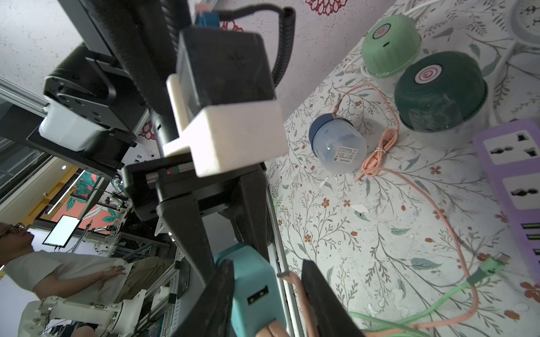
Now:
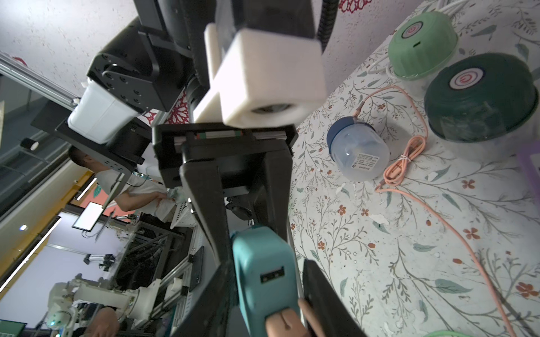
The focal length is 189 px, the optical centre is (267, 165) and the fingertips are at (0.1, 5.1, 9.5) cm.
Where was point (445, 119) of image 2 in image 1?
[412, 111]
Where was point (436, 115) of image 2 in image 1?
[405, 108]
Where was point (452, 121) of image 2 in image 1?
[419, 113]
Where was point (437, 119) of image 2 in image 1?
[406, 112]
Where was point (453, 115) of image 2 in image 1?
[419, 108]
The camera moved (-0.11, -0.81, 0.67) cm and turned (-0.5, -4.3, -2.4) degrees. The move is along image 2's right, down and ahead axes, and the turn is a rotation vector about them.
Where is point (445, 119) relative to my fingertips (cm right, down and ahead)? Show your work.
Match in image 1: (412, 111)
Lens distortion: small
With the camera's turn undone = (412, 111) rotated by (0.5, 4.3, 2.4) degrees = (439, 112)
Parallax in y = 112 - 119 = -7 px, too small to triangulate
Depth ~ 22.2 cm
Right of the camera ~ 20.9 cm
Down from the camera ~ -5.0 cm
Offset = (right, down, depth) - fingertips = (20.9, -5.0, 22.2) - (0.1, 5.1, 9.5) = (20.8, -10.1, 12.7) cm
If I closed now, would that point be between the fingertips? no
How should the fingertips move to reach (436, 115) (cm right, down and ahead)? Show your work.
Match in image 1: (405, 108)
Lens distortion: small
With the camera's turn undone = (405, 108) rotated by (0.5, 4.3, 2.4) degrees = (431, 109)
Parallax in y = 109 - 115 = -6 px, too small to triangulate
Depth ~ 22.9 cm
Right of the camera ~ 20.6 cm
Down from the camera ~ -5.6 cm
Offset = (right, down, depth) - fingertips = (20.6, -5.6, 22.9) - (0.1, 5.1, 9.5) = (20.5, -10.7, 13.4) cm
If I closed now, would that point be between the fingertips? no
